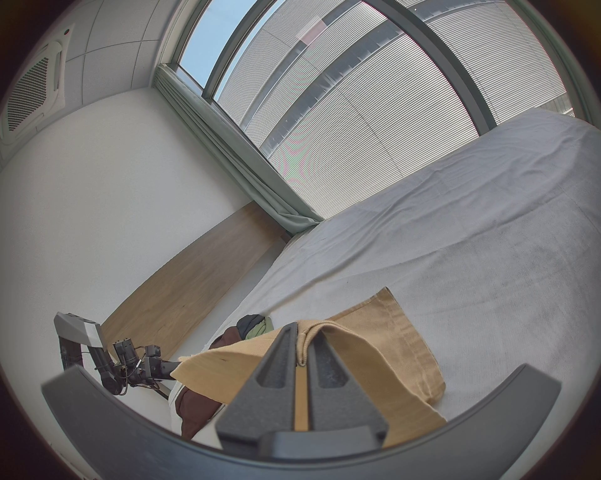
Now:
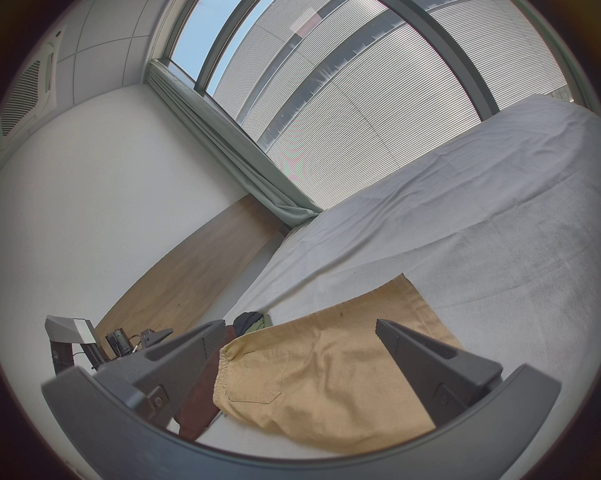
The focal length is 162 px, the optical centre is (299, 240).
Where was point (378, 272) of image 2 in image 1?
[367, 282]
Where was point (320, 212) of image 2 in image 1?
[321, 221]
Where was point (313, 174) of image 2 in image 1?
[315, 185]
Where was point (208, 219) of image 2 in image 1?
[214, 225]
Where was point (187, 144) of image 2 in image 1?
[194, 150]
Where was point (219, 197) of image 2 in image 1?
[224, 204]
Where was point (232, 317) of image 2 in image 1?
[235, 318]
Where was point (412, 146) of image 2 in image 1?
[410, 160]
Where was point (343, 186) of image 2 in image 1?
[343, 197]
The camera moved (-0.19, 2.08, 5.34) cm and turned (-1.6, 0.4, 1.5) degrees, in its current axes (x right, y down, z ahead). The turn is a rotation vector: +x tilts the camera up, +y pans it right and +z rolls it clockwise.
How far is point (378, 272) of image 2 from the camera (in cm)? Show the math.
In image 1: (367, 282)
Lens distortion: small
With the camera's turn undone = (367, 282) rotated by (1.6, -0.4, -1.5) degrees = (366, 275)
Parallax in x = 366 − 378 = -12 px
Pixels from centre = 366 − 299 = 67 px
Depth = (focal length × move right − pixels from centre × move ahead) ÷ parallax = (162 × (-0.19) − 67 × 5.34) ÷ (-12) = (-30.78 − 357.78) ÷ (-12) = -388.56 ÷ (-12) = 32.4 cm
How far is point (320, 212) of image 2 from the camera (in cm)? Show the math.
In image 1: (321, 221)
Lens distortion: small
With the camera's turn undone = (321, 221) rotated by (1.6, -0.4, -1.5) degrees = (319, 216)
Parallax in y = 216 − 212 = 4 px, too small to triangulate
Estimated depth ≈ 120.4 cm
